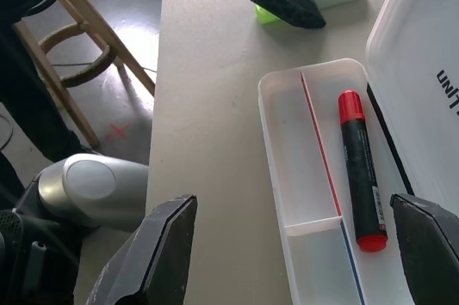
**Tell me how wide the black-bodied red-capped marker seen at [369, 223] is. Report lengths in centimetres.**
1.7

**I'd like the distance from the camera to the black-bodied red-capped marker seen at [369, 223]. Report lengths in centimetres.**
20.5

